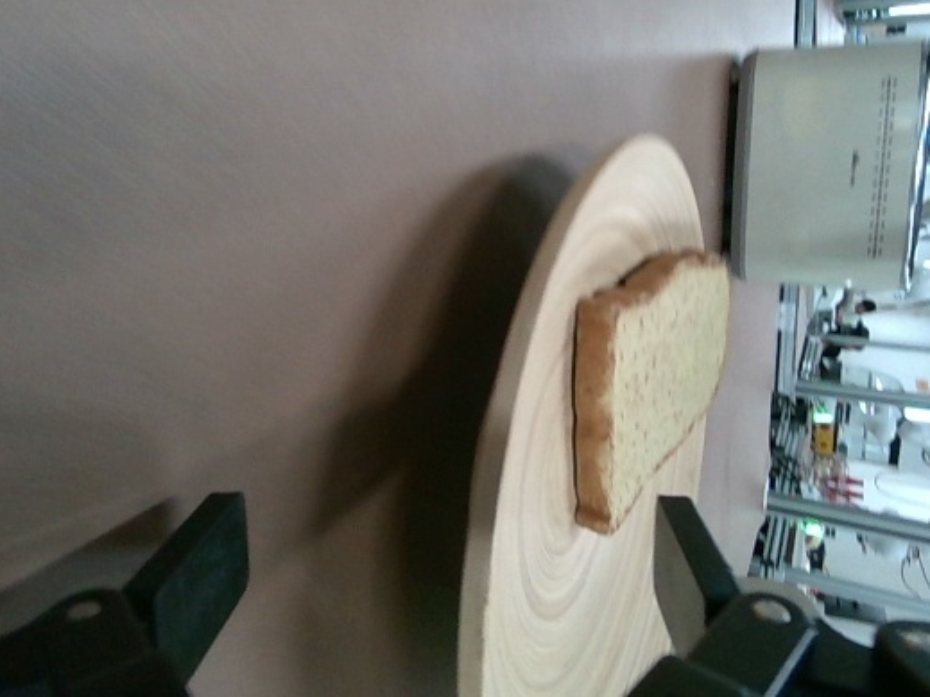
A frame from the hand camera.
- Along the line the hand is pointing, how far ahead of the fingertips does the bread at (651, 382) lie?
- Approximately 13.4 cm
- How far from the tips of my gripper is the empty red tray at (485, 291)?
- This image doesn't seem to have an empty red tray in it.
